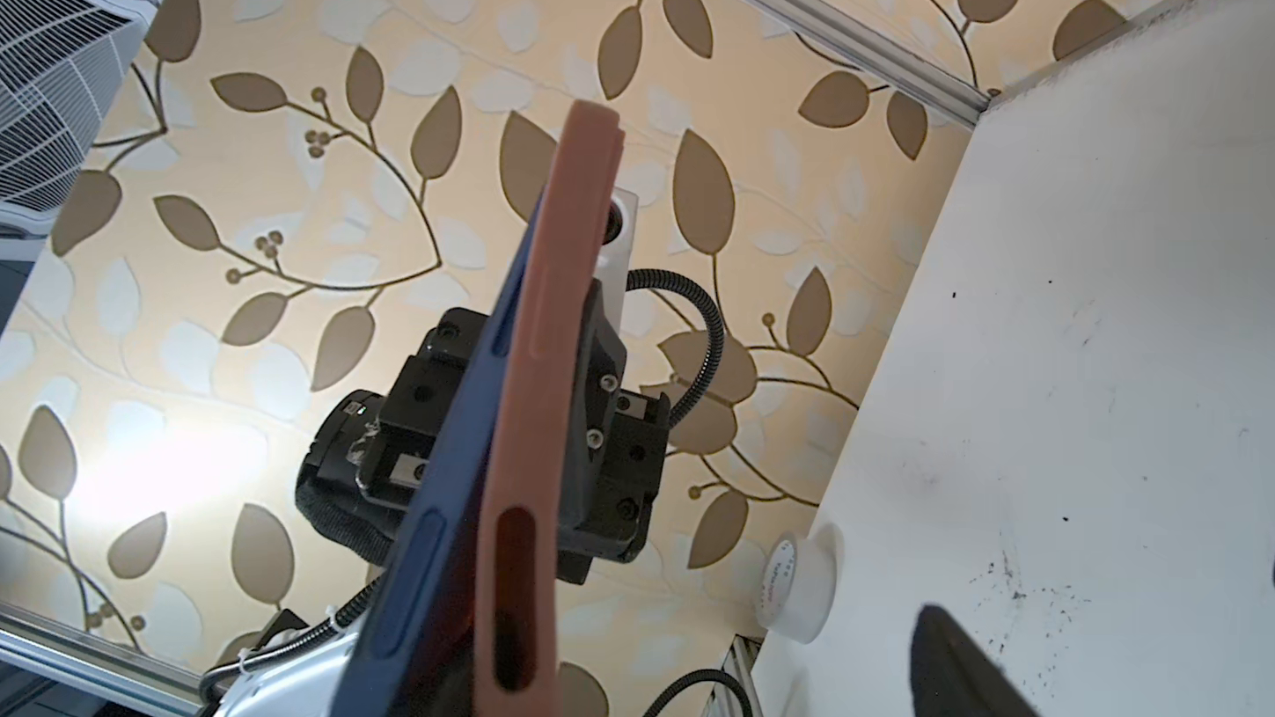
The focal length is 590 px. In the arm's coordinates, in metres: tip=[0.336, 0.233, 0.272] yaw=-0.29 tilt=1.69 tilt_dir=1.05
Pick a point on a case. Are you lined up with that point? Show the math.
Case: at (540, 430)
Where the gripper would land, going straight down: below the picture
Error right in the picture ≈ 0.018 m
Error up in the picture ≈ 0.001 m
Picture right, in the arm's axes = (cos(yaw), sin(yaw)) = (cos(-0.29), sin(-0.29)) = (0.958, -0.286)
Picture up, in the arm's axes = (-sin(yaw), cos(yaw)) = (0.286, 0.958)
Move = error right * picture right + error up * picture up = 0.018 * (0.958, -0.286) + 0.001 * (0.286, 0.958) = (0.018, -0.004) m
Target = tip + move = (0.336, 0.233) + (0.018, -0.004) = (0.354, 0.229) m
Length of the move = sqrt(0.018^2 + (-0.004)^2) = 0.018 m
Lined up (within 0.02 m)? 0.018 < 0.02, so yes
